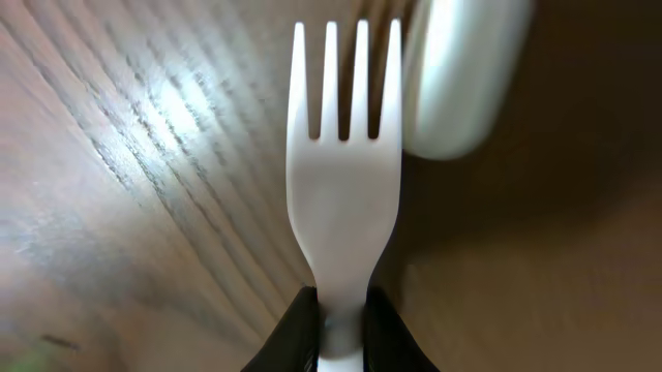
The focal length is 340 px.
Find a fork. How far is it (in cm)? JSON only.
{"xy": [343, 172], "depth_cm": 9.1}
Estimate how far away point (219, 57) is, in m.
0.082
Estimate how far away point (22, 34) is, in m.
0.080
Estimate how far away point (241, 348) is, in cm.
12.7
